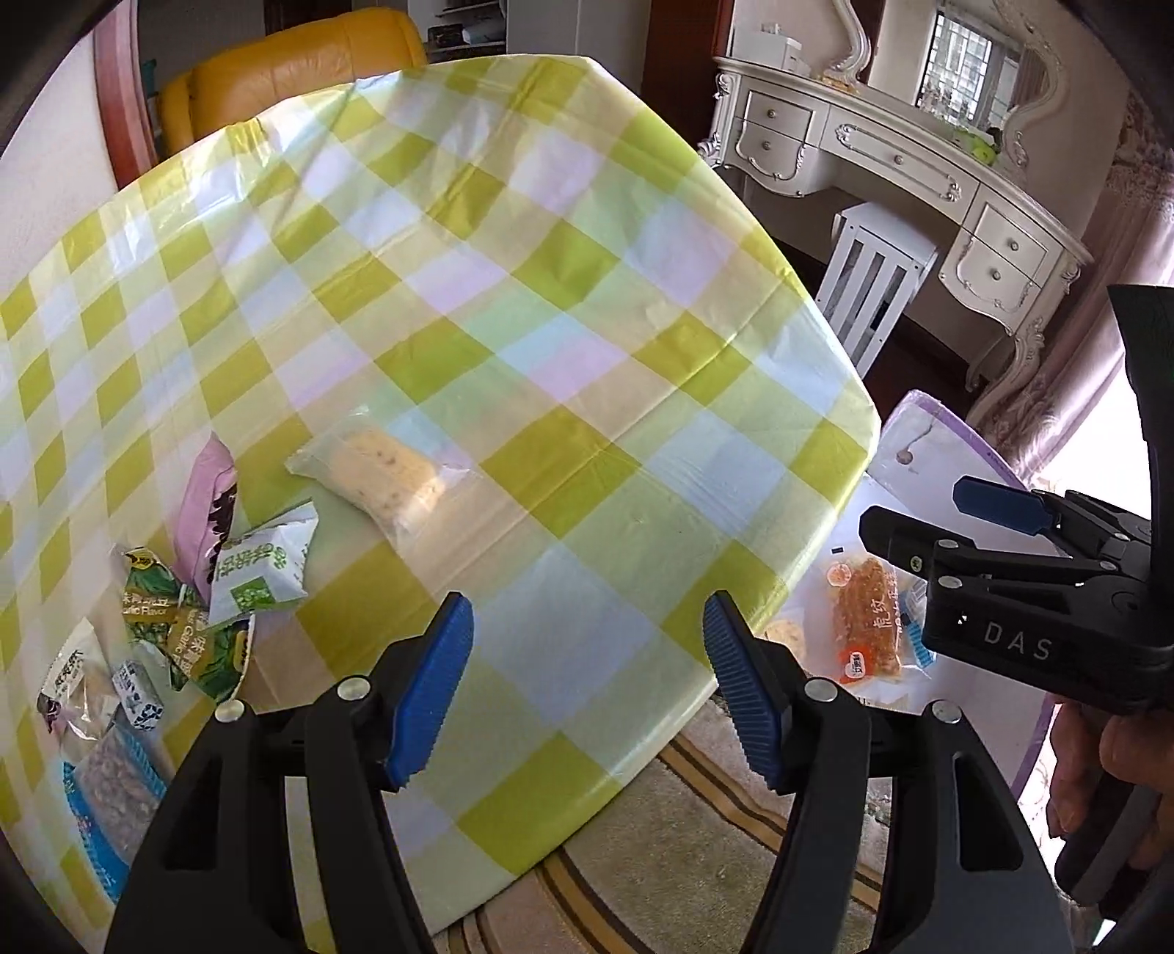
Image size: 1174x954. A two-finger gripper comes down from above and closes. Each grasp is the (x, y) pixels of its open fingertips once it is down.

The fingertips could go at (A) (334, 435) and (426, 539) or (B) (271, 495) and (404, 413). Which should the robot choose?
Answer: A

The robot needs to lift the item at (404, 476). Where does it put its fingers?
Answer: [[332, 512], [401, 431]]

